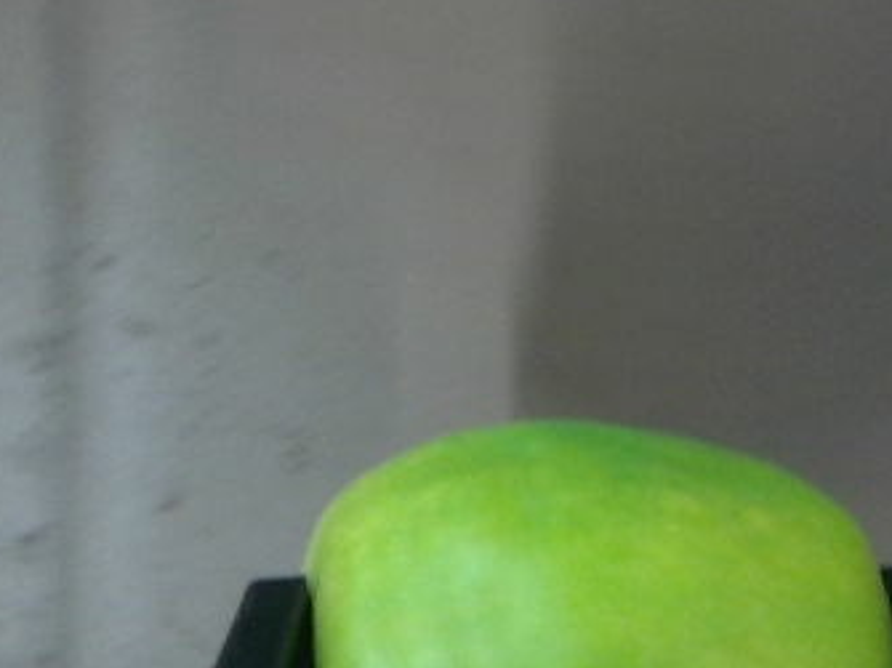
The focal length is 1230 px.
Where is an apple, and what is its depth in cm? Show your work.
Pixel: (584, 618)
Endpoints: (315, 620), (890, 620)
Apparent span = 890 - 315 = 575 px
True span ≈ 6.7 cm
Distance from the camera = focal length * true span / apparent span = 1230 * 6.7 / 575 = 14.3 cm
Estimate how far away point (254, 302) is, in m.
0.23
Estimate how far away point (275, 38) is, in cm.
22.1
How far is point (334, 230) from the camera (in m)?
0.23
